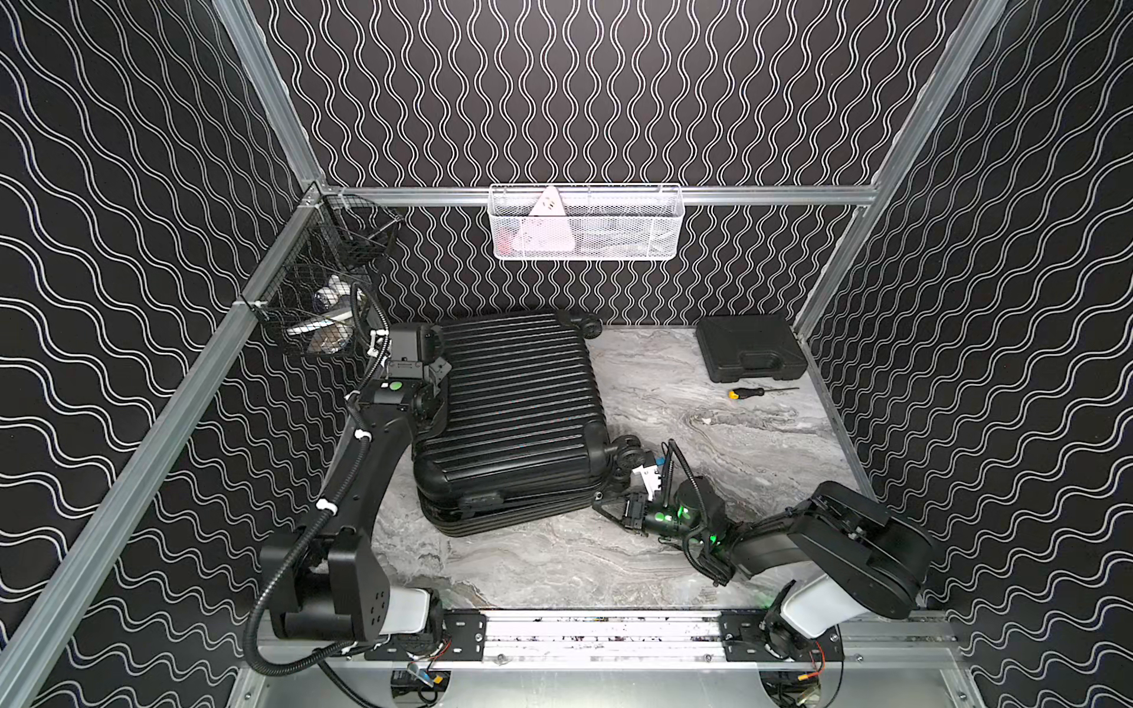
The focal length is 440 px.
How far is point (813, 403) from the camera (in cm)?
107.5
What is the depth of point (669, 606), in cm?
79.3
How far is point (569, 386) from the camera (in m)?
0.84
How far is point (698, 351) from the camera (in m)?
1.18
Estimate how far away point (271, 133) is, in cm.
82.4
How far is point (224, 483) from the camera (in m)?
0.70
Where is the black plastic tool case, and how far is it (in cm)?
(760, 346), 109.8 cm
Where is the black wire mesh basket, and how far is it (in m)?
(313, 296), 0.850 m
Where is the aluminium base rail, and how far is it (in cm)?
(670, 639), 77.1 cm
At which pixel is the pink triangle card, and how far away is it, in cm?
(547, 228), 87.5 cm
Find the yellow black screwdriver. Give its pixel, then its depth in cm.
(737, 393), 106.2 cm
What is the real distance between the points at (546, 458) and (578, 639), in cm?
32.4
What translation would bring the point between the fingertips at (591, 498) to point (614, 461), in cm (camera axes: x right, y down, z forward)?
3.7, -7.5, -3.7
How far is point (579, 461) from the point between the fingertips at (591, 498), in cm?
9.8
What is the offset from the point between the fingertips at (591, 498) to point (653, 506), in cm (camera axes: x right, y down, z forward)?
10.3, -0.1, -5.5
